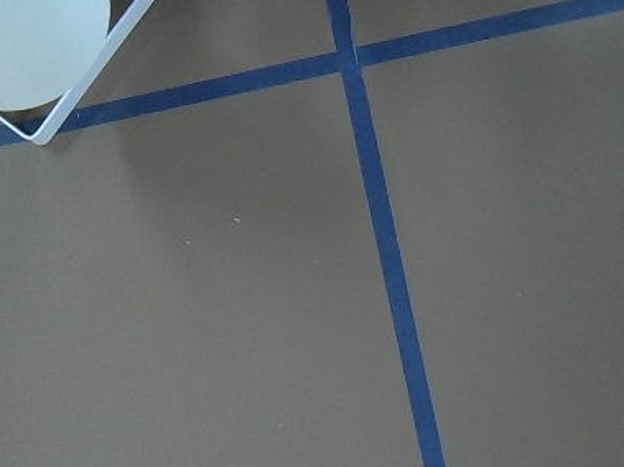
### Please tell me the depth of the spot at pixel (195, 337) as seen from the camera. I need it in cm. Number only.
36.1

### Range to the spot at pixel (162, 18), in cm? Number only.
37.4

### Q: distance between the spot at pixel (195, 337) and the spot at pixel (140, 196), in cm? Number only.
7.3

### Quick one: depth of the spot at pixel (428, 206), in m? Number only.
0.363

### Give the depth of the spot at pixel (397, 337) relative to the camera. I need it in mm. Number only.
358

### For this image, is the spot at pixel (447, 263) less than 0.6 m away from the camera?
Yep.

